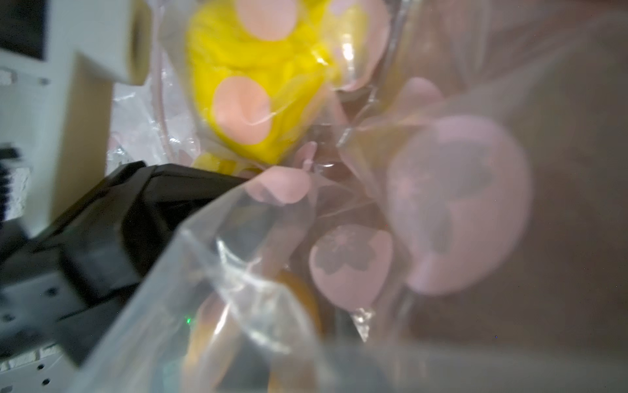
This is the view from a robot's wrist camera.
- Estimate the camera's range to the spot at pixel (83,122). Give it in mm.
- The camera is 88 mm from the spot at pixel (83,122).
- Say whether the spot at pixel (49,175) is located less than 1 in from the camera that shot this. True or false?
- false
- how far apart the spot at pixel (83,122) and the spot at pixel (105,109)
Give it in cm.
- ~1.3 cm
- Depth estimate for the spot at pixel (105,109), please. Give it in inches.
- Looks like 3.9 in.
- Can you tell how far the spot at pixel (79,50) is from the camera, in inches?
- 3.0 in or so.
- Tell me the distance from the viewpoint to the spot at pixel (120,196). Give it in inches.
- Looks like 3.7 in.
